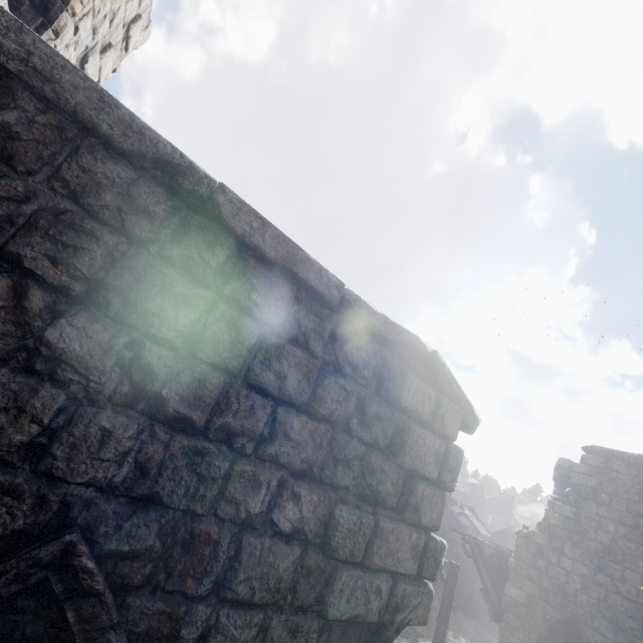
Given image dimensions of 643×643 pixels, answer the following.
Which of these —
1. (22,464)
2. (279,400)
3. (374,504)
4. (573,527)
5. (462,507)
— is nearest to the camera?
(22,464)

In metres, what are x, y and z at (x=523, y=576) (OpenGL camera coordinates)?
(7.47, -9.39, -11.86)

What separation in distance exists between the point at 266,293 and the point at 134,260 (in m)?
0.84

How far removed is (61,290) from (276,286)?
1.24 m

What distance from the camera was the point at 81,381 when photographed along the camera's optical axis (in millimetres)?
1676

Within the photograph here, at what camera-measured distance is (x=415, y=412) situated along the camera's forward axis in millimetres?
3113

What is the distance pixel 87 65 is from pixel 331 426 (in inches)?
262

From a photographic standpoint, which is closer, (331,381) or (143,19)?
(331,381)

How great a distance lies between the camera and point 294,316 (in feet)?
8.01

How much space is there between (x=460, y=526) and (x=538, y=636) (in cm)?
2488

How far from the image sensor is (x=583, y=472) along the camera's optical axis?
12195mm

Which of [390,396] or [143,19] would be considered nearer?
[390,396]

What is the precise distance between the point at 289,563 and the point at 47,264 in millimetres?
2407

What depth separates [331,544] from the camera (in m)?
2.42

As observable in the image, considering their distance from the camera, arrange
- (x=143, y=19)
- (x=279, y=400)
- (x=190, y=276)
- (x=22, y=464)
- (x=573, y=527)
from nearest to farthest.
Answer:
(x=22, y=464) → (x=190, y=276) → (x=279, y=400) → (x=143, y=19) → (x=573, y=527)

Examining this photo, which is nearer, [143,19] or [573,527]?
[143,19]

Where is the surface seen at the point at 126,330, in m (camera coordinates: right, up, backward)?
(-1.10, -0.05, -1.80)

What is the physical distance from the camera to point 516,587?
11836mm

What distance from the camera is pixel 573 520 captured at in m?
11.7

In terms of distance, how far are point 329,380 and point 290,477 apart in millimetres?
762

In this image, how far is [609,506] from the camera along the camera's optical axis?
11.3 m

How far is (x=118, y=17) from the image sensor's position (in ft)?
16.9

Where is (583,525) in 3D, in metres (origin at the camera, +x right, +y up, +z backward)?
(9.36, -7.31, -11.50)
